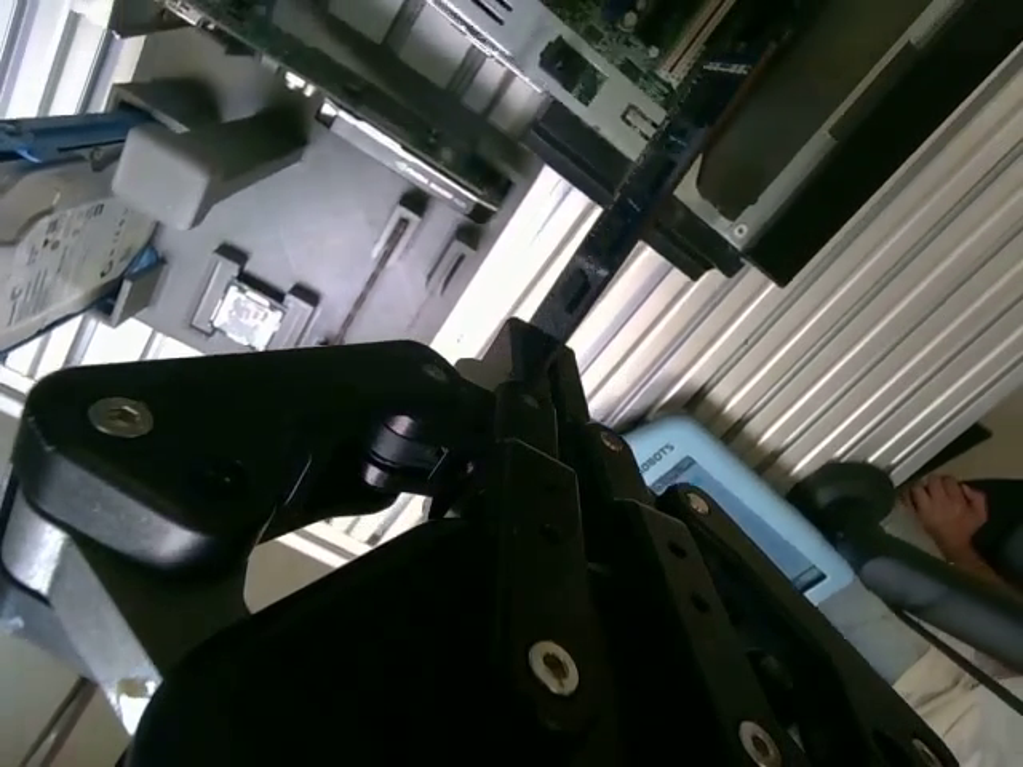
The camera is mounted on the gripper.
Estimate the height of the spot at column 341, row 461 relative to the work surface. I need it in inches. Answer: Approximately 11.3 in
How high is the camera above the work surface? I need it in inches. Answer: Approximately 14.6 in
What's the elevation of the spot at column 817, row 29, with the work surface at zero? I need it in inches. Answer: Approximately 6.0 in
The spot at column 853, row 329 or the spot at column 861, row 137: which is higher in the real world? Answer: The spot at column 861, row 137
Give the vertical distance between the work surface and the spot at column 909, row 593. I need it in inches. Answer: Approximately 3.3 in
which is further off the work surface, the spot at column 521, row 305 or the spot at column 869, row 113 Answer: The spot at column 869, row 113
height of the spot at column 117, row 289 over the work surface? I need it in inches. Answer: Approximately 0.9 in
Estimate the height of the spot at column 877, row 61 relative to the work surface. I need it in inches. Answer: Approximately 6.4 in
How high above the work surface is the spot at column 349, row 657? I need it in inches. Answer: Approximately 12.8 in
